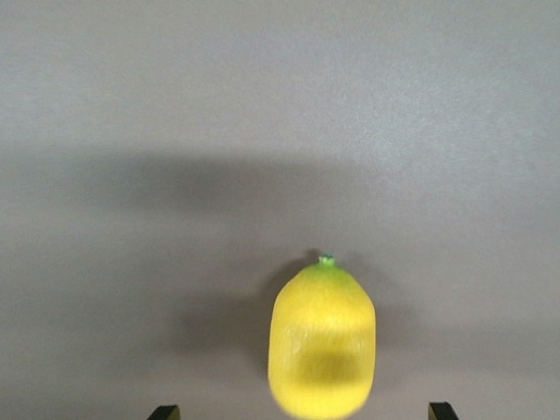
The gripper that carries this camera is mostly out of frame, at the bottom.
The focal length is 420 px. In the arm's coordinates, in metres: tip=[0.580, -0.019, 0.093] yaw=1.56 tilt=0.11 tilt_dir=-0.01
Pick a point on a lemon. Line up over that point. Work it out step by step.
Lemon: at (322, 356)
Spot straight below the gripper: (310, 357)
Error right in the picture ≈ 0.006 m
Error up in the picture ≈ 0.001 m
Picture right, in the arm's axes = (cos(yaw), sin(yaw)) = (cos(1.56), sin(1.56)) = (0.011, 1.000)
Picture up, in the arm's axes = (-sin(yaw), cos(yaw)) = (-1.000, 0.011)
Move = error right × picture right + error up × picture up = 0.006 × (0.011, 1.000) + 0.001 × (-1.000, 0.011) = (-0.001, 0.006) m
New position = tip + move = (0.580, -0.019) + (-0.001, 0.006) = (0.579, -0.013) m
Length of the move = √((-0.001)² + 0.006²) = 0.006 m
Already lined up (within 0.02 m)? 0.006 < 0.02, so yes
